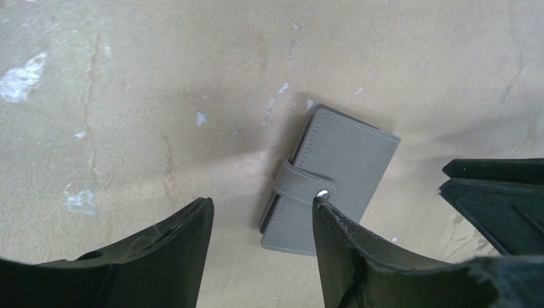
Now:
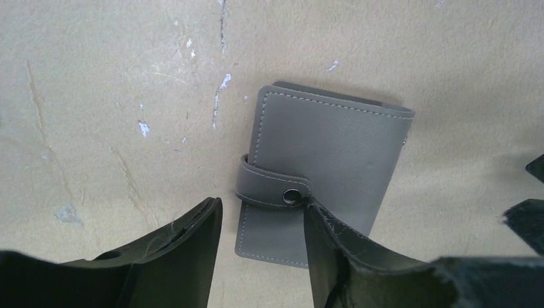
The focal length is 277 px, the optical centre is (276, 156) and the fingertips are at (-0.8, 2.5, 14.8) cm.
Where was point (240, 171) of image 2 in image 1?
[283, 169]
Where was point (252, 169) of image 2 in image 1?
[296, 170]
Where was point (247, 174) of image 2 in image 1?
[290, 174]
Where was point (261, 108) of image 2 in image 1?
[316, 125]
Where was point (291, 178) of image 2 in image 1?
[325, 181]
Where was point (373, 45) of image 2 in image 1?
[383, 82]
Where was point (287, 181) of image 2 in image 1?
[322, 183]
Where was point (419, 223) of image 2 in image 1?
[384, 212]
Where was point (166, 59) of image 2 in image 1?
[240, 61]
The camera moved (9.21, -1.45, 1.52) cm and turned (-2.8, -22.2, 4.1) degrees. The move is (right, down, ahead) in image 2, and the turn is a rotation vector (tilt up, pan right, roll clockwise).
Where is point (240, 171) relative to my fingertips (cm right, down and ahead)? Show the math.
Same point in image 1: (283, 169)
Lens distortion: small
Corrected for the turn = (283, 169) rotated by (2.8, 22.2, -4.1) degrees = (398, 151)
Shift in x = 398 − 240 = 158 px
Pixels from centre = 398 − 276 = 122 px
Depth = (focal length × move right − pixels from centre × move ahead) / shift = (277 × 9.21 − 122 × 1.52) / 158 = (2551.17 − 185.44) / 158 = 2365.73 / 158 = 15.0 cm
Right of the camera = (x − centre x) × depth / focal length = (240 − 276) × 15.0 / 277 = -1.9 cm
Down from the camera = (y − centre y) × depth / focal length = (171 − 156) × 15.0 / 277 = 0.8 cm
From the fingertips = (right, down, depth) − fingertips = (-1.9, 0.8, 15.0) − (-0.8, 2.5, 14.8) = (-1.1, -1.7, 0.2) cm
Would the fingertips close on that exact spot? maybe
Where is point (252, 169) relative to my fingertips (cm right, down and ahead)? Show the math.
Same point in image 1: (296, 170)
Lens distortion: small
Corrected for the turn = (296, 170) rotated by (2.8, 22.2, -4.1) degrees = (414, 151)
Shift in x = 414 − 252 = 162 px
Pixels from centre = 414 − 276 = 138 px
Depth = (focal length × move right − pixels from centre × move ahead) / shift = (277 × 9.21 − 138 × 1.52) / 162 = (2551.17 − 209.76) / 162 = 2341.41 / 162 = 14.5 cm
Right of the camera = (x − centre x) × depth / focal length = (252 − 276) × 14.5 / 277 = -1.3 cm
Down from the camera = (y − centre y) × depth / focal length = (169 − 156) × 14.5 / 277 = 0.7 cm
From the fingertips = (right, down, depth) − fingertips = (-1.3, 0.7, 14.5) − (-0.8, 2.5, 14.8) = (-0.5, -1.8, -0.3) cm
Would the fingertips close on that exact spot? maybe
